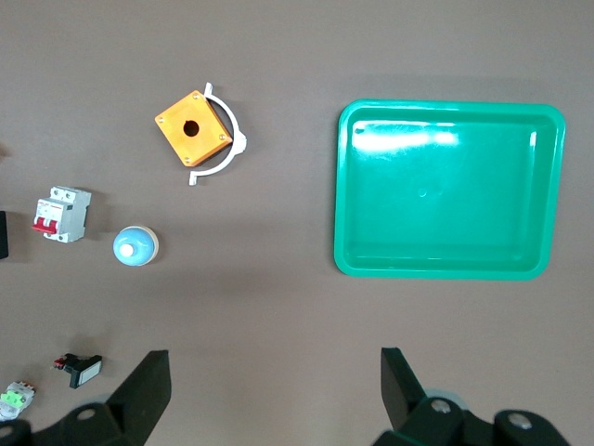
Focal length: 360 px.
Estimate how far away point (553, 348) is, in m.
0.596
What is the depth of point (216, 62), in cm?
53.2
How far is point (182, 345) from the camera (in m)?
0.599
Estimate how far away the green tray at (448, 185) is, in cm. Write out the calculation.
Real size ~ 32.8 cm
Edges: (337, 187), (557, 193)
Apparent size = sqrt((557 - 337)**2 + (193 - 187)**2) = 220 px
Depth = focal length * real size / apparent size = 360 * 32.8 / 220 = 53.7 cm
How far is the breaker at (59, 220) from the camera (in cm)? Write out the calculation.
Real size ~ 7.7 cm
Edges: (56, 240), (66, 188)
Apparent size = sqrt((66 - 56)**2 + (240 - 188)**2) = 53 px
Depth = focal length * real size / apparent size = 360 * 7.7 / 53 = 52.3 cm
